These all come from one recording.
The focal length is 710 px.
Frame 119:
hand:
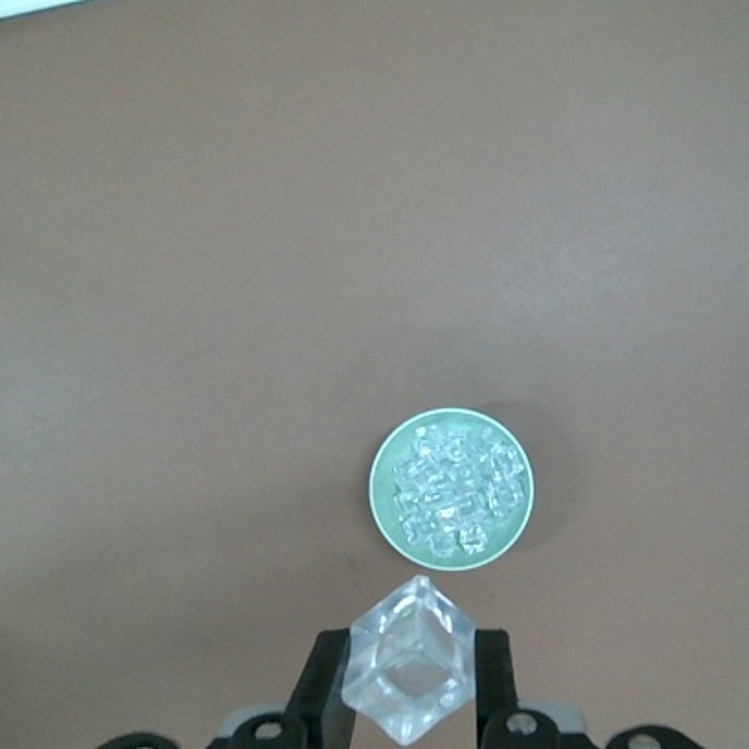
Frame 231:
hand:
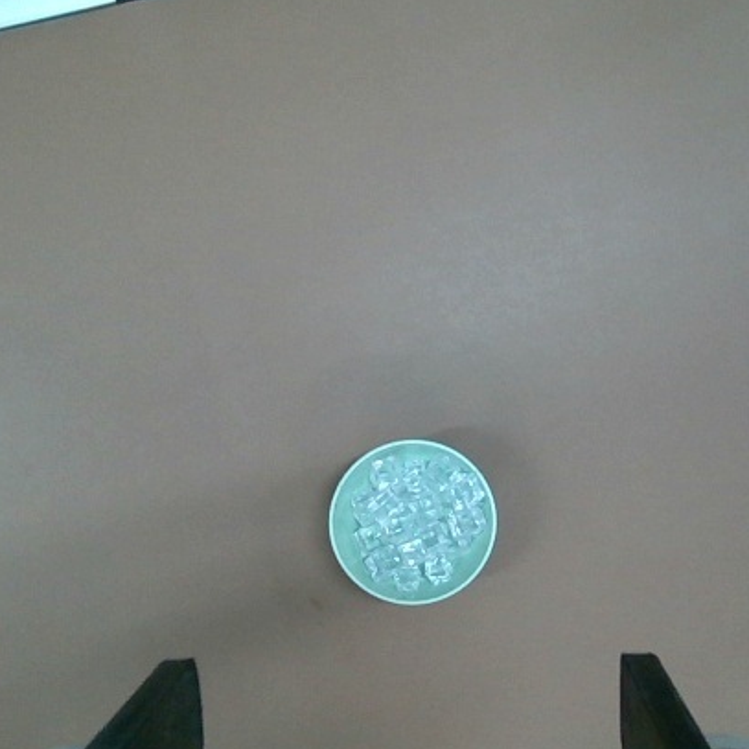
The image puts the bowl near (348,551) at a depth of 586 mm.
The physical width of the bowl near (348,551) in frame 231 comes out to 138 mm.
